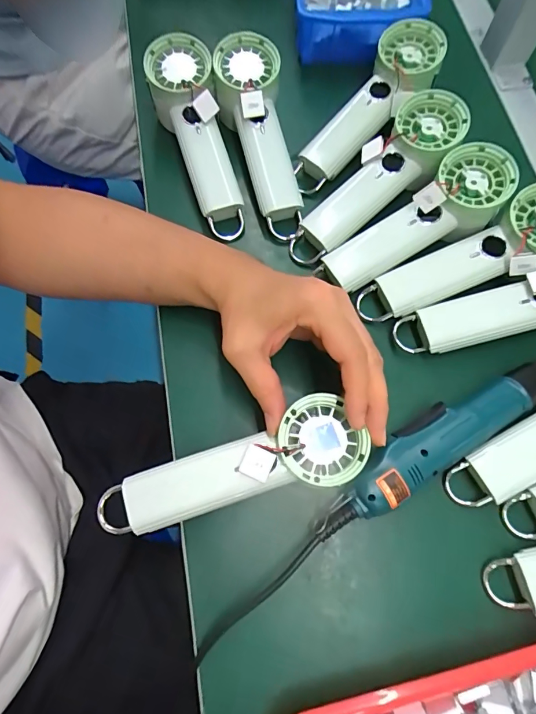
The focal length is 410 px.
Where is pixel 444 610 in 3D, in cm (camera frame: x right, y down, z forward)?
(12.9, 18.5, 30.0)

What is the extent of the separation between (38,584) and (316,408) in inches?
11.09

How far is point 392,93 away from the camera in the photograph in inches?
15.41

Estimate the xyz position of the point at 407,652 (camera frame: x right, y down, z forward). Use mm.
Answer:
(99, 209, 290)

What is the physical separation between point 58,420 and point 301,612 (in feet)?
1.106

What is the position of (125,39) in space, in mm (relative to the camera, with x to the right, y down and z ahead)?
(-198, -440, 568)

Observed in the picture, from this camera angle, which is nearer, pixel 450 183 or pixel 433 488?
pixel 433 488

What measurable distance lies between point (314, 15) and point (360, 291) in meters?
0.289

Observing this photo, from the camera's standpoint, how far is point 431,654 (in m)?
0.288

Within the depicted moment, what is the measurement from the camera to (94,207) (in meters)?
0.346

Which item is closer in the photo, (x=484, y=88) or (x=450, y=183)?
(x=450, y=183)

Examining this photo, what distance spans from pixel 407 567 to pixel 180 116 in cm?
44.1

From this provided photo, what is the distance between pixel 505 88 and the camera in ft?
1.488

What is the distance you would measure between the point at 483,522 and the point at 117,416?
40.7cm

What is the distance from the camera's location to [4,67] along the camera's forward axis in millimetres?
585

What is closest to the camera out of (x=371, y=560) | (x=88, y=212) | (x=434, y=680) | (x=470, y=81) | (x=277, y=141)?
(x=434, y=680)

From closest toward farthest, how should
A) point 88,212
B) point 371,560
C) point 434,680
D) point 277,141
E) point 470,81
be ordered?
point 434,680
point 371,560
point 88,212
point 277,141
point 470,81

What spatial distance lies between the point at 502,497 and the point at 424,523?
6.0 cm

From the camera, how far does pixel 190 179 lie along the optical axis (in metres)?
0.394

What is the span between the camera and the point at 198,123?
1.271 ft

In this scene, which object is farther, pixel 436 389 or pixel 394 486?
pixel 436 389

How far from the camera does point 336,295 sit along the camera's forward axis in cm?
27.2

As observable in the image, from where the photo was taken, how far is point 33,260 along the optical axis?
1.143 feet
